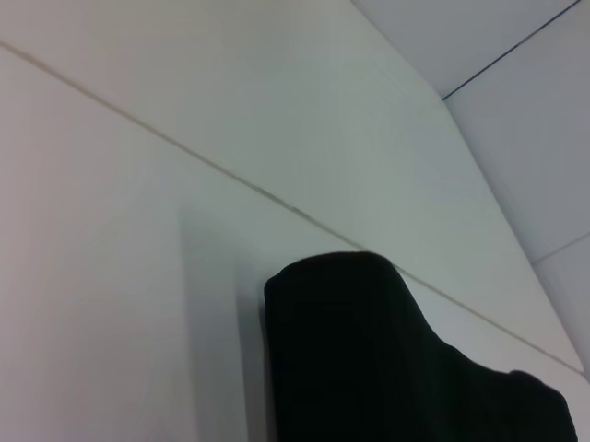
Of the two, the surface at (x=149, y=140) and the surface at (x=141, y=393), the one nearest the camera is the surface at (x=141, y=393).
Of the two, the surface at (x=448, y=225) and the surface at (x=30, y=121), the one nearest the camera is the surface at (x=30, y=121).
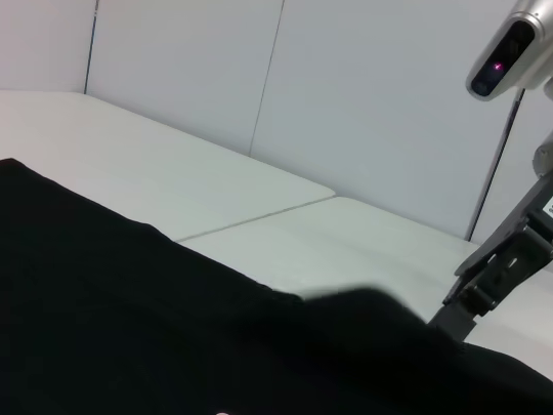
Of the two, the surface at (x=19, y=176) and the grey wall panel near (x=375, y=77), the one nearest the camera is the surface at (x=19, y=176).
Of the two, the surface at (x=97, y=284) and the surface at (x=318, y=91), the one nearest the camera is the surface at (x=97, y=284).
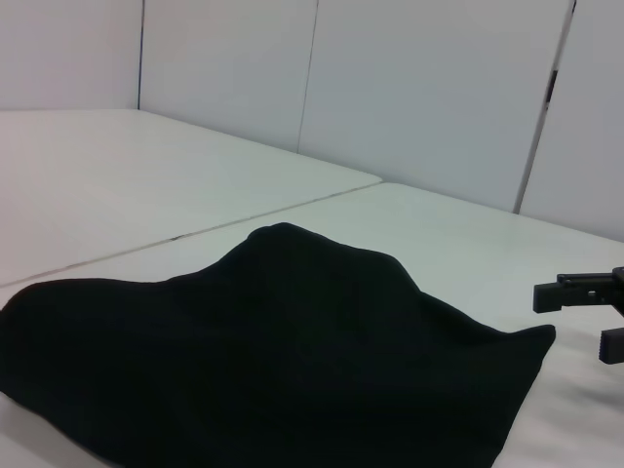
Of the two, the shirt near (x=273, y=360) and the surface at (x=235, y=190), the one nearest the camera is the shirt near (x=273, y=360).
Of the two, the surface at (x=133, y=119) and the surface at (x=502, y=80), the one nearest the camera is the surface at (x=502, y=80).
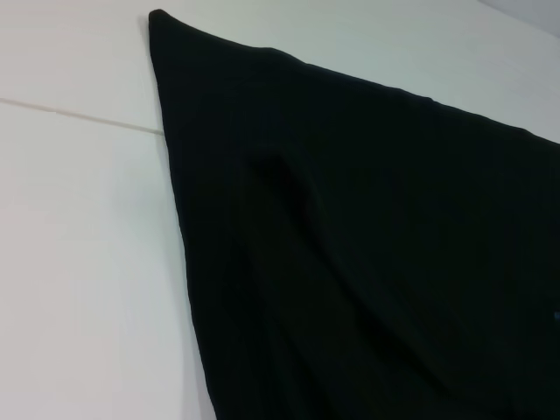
Of the two, the black shirt near (x=367, y=246) and the surface at (x=429, y=178), the one nearest the camera is the black shirt near (x=367, y=246).
Of the two, the surface at (x=353, y=200) and the surface at (x=33, y=228), the one nearest the camera is the surface at (x=33, y=228).
